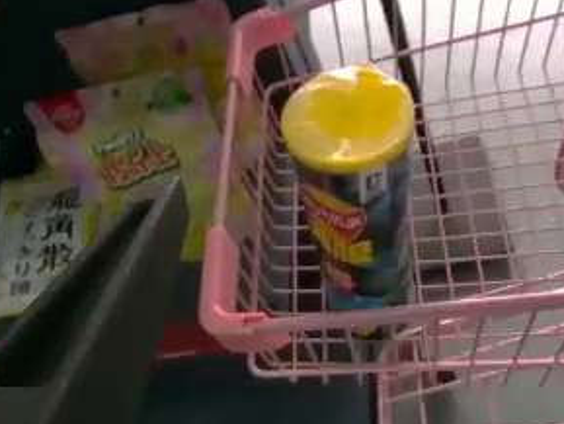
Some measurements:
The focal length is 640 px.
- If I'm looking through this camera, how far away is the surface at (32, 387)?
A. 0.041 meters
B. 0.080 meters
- B. 0.080 meters
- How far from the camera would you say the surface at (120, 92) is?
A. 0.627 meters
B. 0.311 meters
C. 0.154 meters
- A. 0.627 meters
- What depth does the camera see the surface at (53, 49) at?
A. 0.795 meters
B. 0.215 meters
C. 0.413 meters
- A. 0.795 meters
